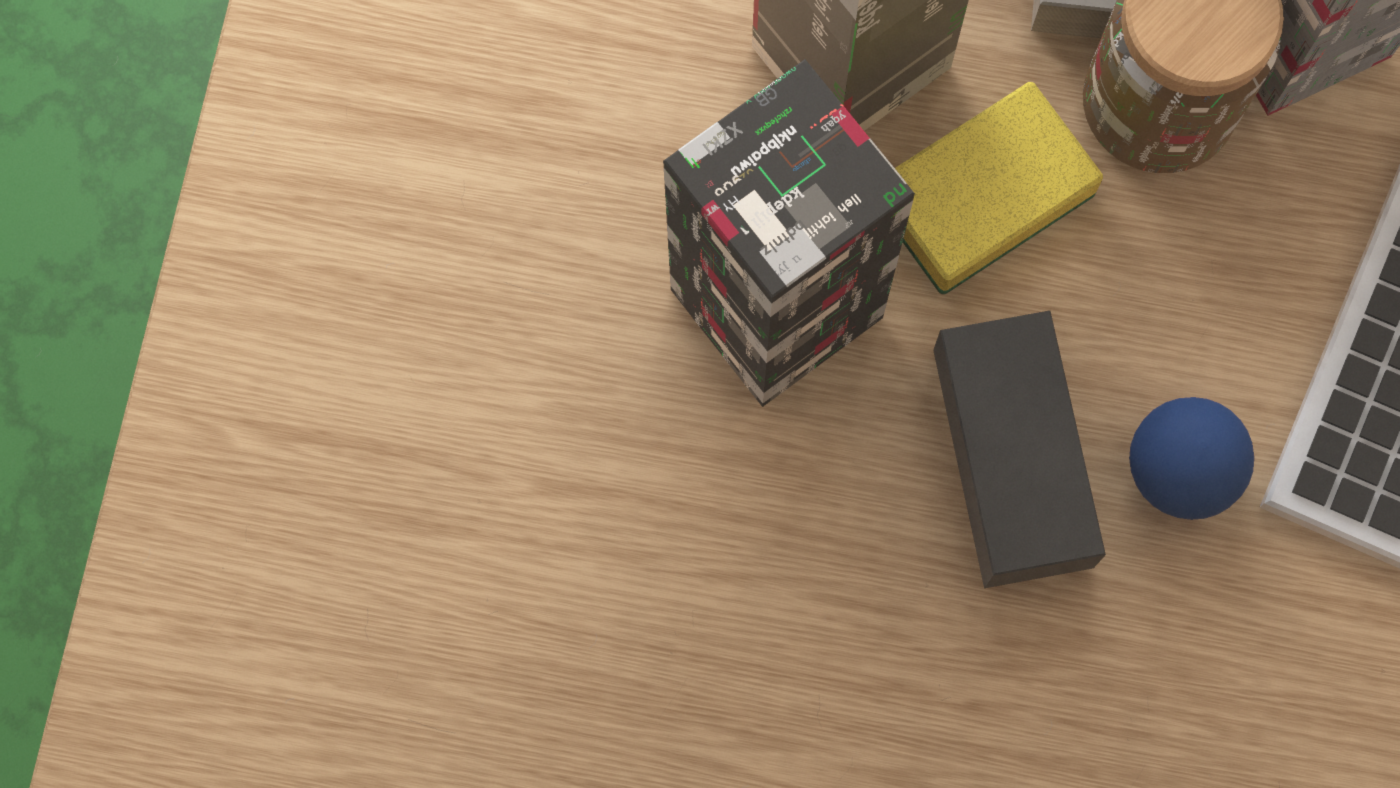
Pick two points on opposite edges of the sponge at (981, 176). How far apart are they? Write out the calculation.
Real size: about 6.4 cm
Edges: (952, 131), (1024, 242)
Size in pixels = sqrt((1024 - 952)^2 + (242 - 131)^2) = 132 px
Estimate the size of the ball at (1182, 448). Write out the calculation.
Real size: about 5.5 cm
Edges: (1148, 414), (1235, 501)
Size in pixels = sqrt((1235 - 1148)^2 + (501 - 414)^2) = 123 px
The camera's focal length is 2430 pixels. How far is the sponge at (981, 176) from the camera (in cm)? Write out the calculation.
Depth = focal length * real size / size in pixels = 2430 * 6.4 / 132 = 117.8 cm
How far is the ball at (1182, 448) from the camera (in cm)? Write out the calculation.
Depth = focal length * real size / size in pixels = 2430 * 5.5 / 123 = 108.7 cm
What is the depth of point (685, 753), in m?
1.120
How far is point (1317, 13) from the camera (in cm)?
108.2
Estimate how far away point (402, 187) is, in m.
1.186
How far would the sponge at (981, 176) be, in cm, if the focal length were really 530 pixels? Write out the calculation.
Depth = focal length * real size / size in pixels = 530 * 6.4 / 132 = 25.7 cm
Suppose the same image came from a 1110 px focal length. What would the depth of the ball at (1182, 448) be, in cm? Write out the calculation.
Depth = focal length * real size / size in pixels = 1110 * 5.5 / 123 = 49.6 cm
